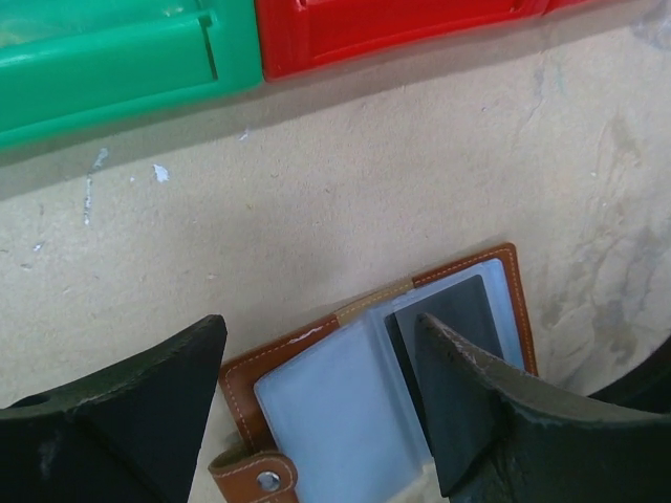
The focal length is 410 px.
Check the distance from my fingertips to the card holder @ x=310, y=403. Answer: Estimated at 55 mm.
